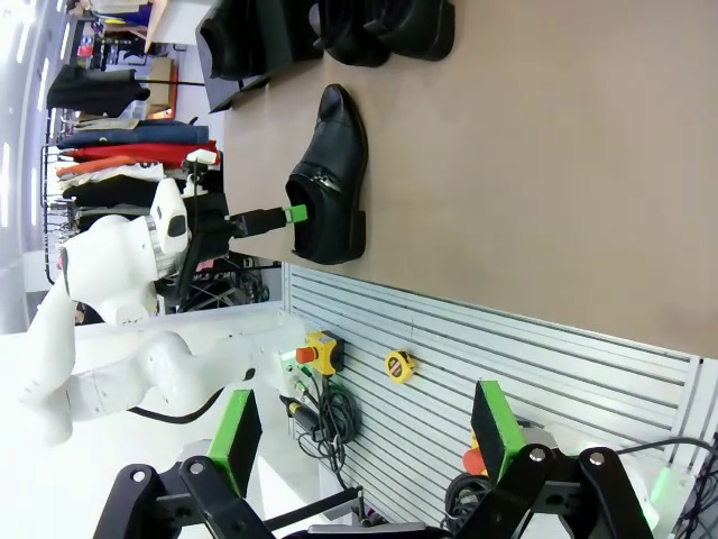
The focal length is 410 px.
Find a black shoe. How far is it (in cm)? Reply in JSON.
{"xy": [325, 182], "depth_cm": 55.0}
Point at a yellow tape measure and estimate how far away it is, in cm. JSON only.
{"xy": [399, 364], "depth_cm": 75.1}
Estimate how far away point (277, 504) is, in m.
1.113
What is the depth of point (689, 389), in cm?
35.1
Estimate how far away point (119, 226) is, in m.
0.456
